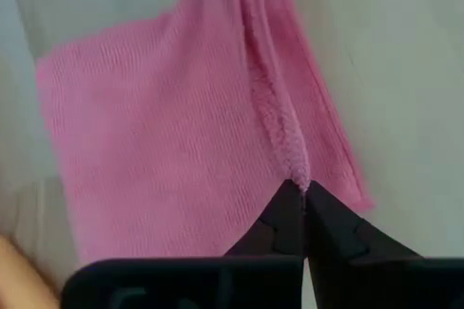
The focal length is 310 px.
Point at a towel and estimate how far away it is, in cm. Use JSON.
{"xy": [189, 113], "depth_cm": 17.0}
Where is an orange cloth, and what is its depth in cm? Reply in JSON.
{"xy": [11, 288], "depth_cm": 16.7}
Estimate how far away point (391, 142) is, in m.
0.160
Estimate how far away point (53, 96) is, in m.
0.180
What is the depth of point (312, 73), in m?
0.166
